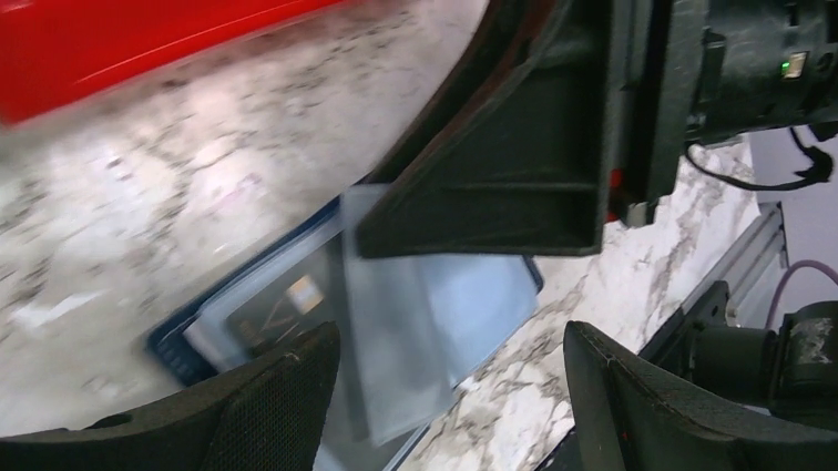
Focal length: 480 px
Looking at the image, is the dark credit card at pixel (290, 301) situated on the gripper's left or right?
left
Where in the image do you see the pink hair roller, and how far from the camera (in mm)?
can't see any pink hair roller
